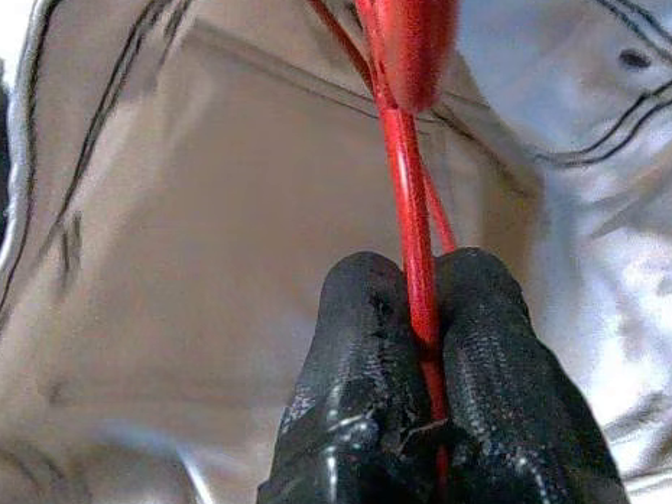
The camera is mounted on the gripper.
I'd like to know the distance between the spot at pixel (296,462) and the spot at pixel (448,376). (Unit: cm)
=> around 2.0 centimeters
I'd like to know the distance between the spot at pixel (415,264) and the spot at pixel (468,381). (Unit: cm)
=> around 1.7 centimeters
I'd like to know the distance between the spot at pixel (434,348) and the spot at pixel (533,368). (Unit: cm)
=> around 1.4 centimeters
distance camera the spot at pixel (468,381)
(Unit: cm)
=> around 6.7 centimeters
please estimate depth for the spot at pixel (533,368)
(Unit: cm)
=> around 6.5 centimeters
Looking at this photo, what's the depth of the spot at pixel (296,462)? (Unit: cm)
=> around 6.3 centimeters
So how far away from us is the spot at pixel (434,348) in this picture? (Unit: cm)
=> around 7.4 centimeters
depth from camera for the spot at pixel (416,252)
(Unit: cm)
=> around 7.5 centimeters
